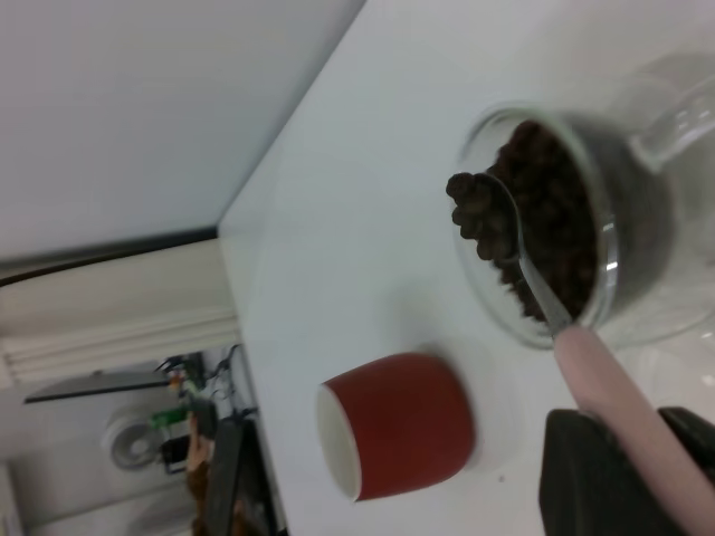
the point at x=218, y=513 behind the point at x=292, y=367 (depth) (m): 0.7
the point at x=201, y=363 vs the point at x=79, y=189 nearer: point at x=79, y=189
the point at x=72, y=474 depth (m): 2.7
the point at x=362, y=458 z-depth (m): 0.4
the point at x=239, y=366 range from camera (m): 1.5
